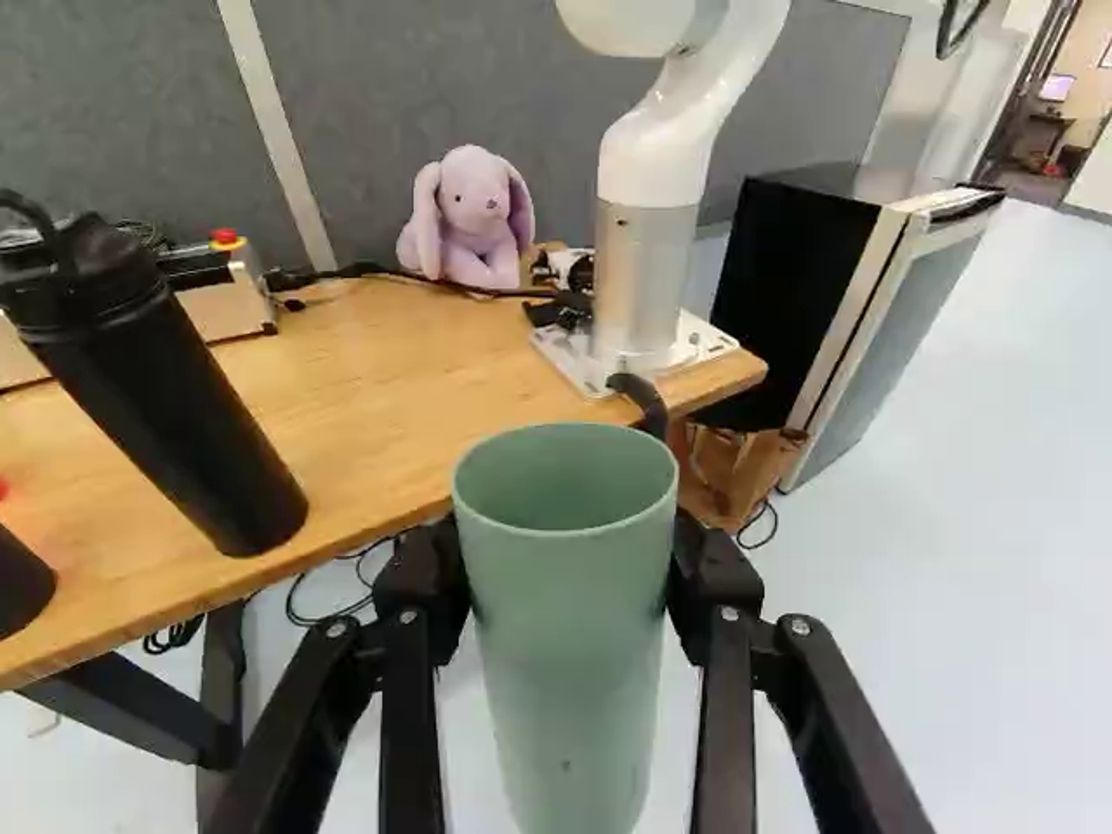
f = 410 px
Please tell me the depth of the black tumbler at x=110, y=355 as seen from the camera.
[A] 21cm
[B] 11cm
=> [A]
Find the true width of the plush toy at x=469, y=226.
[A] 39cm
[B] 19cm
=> [B]
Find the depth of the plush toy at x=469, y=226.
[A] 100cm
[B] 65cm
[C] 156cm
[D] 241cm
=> [B]
